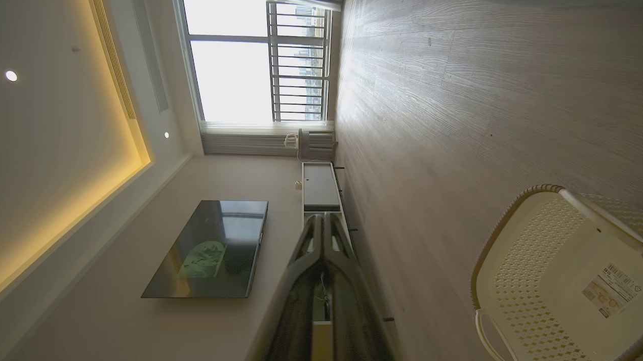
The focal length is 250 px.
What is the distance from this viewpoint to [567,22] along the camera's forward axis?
44.0 cm

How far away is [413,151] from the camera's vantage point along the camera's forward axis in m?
1.123

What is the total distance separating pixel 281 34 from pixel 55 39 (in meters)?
2.383

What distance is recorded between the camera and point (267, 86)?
3.716 metres

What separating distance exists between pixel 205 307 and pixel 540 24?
2.152 meters

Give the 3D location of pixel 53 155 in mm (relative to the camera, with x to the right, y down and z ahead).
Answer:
(-2430, -223, 2163)

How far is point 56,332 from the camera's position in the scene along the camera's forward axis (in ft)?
5.238

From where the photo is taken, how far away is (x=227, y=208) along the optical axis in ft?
8.481

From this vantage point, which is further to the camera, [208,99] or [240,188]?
[208,99]

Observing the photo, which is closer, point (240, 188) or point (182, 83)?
point (240, 188)

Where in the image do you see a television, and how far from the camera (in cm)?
[210,251], 207.7 cm

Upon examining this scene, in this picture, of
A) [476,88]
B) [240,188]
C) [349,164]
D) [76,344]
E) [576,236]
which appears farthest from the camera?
[240,188]

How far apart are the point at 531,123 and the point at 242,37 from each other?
12.552 feet

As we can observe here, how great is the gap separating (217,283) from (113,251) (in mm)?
1230

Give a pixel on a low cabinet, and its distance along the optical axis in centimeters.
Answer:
(319,185), 237.7 centimeters

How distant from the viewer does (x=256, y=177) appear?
10.572ft

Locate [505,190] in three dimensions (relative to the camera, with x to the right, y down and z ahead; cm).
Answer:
(45.4, 2.5, 61.0)

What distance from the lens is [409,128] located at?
1.163 m

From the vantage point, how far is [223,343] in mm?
1530
